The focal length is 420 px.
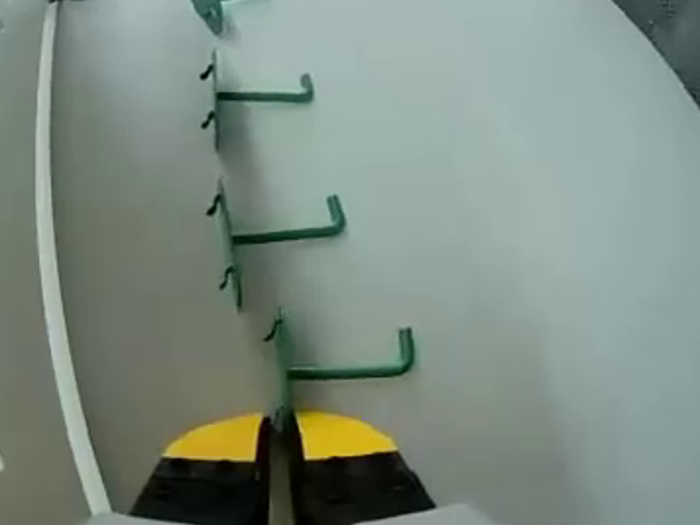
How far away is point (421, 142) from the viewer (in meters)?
0.158

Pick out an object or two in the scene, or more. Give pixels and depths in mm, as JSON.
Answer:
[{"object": "white table", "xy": [524, 174], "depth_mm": 156}]

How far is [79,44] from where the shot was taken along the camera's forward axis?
172mm

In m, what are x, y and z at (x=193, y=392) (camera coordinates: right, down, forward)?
(-0.050, 0.044, 0.127)

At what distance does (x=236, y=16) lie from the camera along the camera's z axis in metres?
0.178

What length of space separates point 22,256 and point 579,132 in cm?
23.6

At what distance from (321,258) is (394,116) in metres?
0.066

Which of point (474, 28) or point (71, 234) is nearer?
point (71, 234)

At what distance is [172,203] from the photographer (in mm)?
146

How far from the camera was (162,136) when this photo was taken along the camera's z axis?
0.155 m

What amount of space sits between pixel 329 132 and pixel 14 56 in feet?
0.511

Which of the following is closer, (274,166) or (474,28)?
(274,166)

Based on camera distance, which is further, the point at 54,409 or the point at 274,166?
the point at 274,166

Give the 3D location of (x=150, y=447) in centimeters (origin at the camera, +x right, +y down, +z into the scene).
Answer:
(-6.4, 6.5, 12.0)

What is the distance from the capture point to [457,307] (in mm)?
140

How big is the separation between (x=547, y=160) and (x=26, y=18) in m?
0.270

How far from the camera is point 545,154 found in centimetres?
16.0

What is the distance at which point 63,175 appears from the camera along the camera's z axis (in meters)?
0.148
